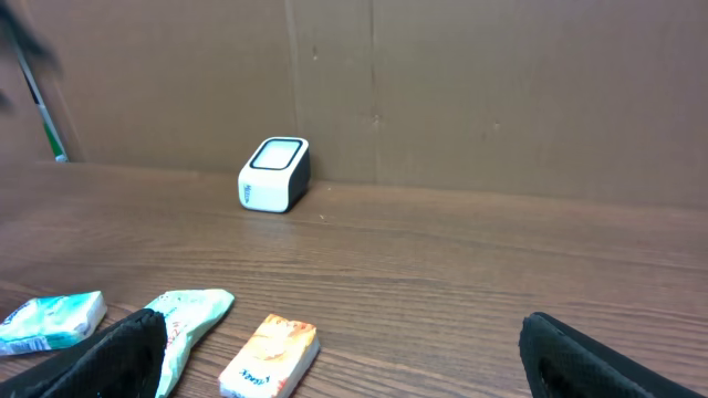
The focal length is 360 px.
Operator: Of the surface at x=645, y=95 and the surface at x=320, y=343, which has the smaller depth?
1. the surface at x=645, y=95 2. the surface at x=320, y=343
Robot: 2.
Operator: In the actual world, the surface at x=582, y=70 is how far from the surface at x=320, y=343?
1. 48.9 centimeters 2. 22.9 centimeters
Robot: 1.
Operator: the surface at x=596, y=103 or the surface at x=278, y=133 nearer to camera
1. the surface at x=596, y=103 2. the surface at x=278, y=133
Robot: 1.
